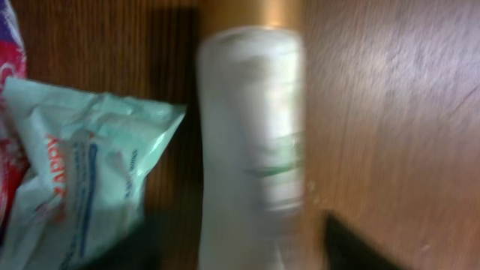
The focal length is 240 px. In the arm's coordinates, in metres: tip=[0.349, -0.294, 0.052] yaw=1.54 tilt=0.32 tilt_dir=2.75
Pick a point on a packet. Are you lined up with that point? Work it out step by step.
Packet: at (95, 136)
Spot straight below the gripper: (233, 205)
Gap right in the image ≈ -0.063 m
Gap up in the image ≈ 0.031 m
Image right, in the arm's axes = (cos(yaw), sin(yaw)) = (cos(1.54), sin(1.54)) = (0.031, 1.000)
Image up, in the arm's axes = (-sin(yaw), cos(yaw)) = (-1.000, 0.031)
Move = gap right * image right + gap up * image up = -0.063 * (0.031, 1.000) + 0.031 * (-1.000, 0.031) = (-0.033, -0.062) m
Target = tip + move = (0.349, -0.294) + (-0.033, -0.062) = (0.316, -0.356) m
Length of the move = sqrt((-0.033)^2 + (-0.062)^2) = 0.070 m
Lined up (within 0.02 m)? 0.070 >= 0.02, so no
